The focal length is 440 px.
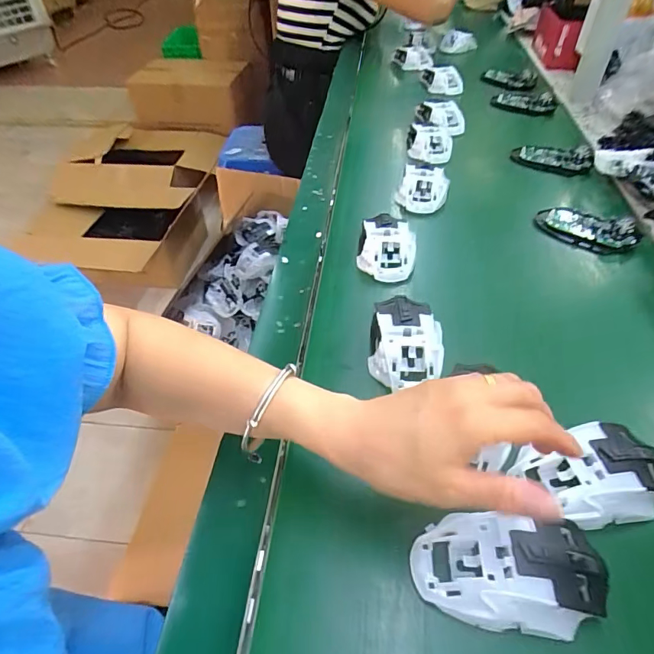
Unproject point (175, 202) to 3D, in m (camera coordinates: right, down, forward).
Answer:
(-0.580, -0.478, 1.685)

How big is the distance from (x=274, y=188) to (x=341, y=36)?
472 millimetres

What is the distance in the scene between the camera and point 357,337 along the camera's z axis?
1.451 ft

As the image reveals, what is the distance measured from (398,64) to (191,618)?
1117 millimetres

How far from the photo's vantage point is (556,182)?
2.185 ft

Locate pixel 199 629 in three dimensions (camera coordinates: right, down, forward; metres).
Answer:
(-0.079, 0.187, 0.273)

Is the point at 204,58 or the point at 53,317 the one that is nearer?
the point at 53,317

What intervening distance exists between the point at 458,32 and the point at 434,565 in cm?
119.8

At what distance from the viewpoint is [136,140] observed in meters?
1.890

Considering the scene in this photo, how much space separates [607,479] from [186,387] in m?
0.300

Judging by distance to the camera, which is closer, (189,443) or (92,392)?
(92,392)

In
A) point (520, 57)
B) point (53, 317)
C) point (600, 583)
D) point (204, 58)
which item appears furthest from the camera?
point (204, 58)

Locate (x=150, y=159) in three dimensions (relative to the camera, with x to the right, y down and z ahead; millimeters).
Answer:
(-749, -710, 1867)

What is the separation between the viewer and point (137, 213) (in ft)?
5.263

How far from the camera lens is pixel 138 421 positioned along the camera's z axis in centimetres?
122.3

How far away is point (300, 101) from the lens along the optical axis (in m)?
1.188

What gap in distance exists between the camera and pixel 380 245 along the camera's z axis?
0.504 m

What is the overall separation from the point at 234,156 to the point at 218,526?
1.274 meters

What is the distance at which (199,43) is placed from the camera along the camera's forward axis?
2065mm

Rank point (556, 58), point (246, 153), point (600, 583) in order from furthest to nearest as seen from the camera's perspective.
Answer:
point (246, 153) → point (556, 58) → point (600, 583)

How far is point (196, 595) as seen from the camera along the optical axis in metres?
0.285

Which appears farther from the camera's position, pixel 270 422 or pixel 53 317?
pixel 270 422

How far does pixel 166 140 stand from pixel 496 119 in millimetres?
1512
